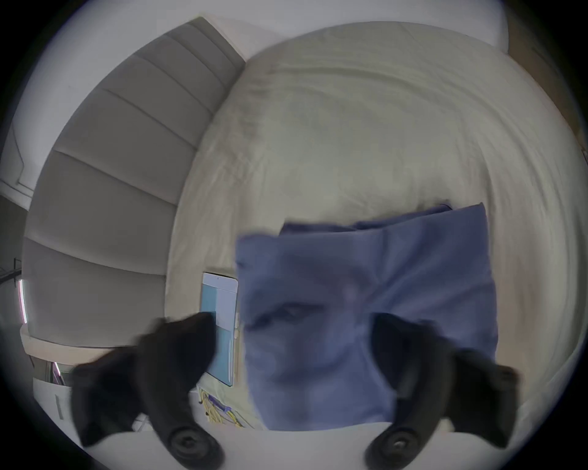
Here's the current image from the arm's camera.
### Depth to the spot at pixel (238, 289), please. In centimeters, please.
21.3 cm.

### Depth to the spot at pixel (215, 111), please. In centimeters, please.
41.6 cm.

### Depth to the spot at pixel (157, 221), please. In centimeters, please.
29.3 cm.

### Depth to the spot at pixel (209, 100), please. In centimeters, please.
38.9 cm.

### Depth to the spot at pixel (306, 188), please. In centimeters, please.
20.9 cm.

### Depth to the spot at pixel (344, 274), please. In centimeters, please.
15.6 cm.

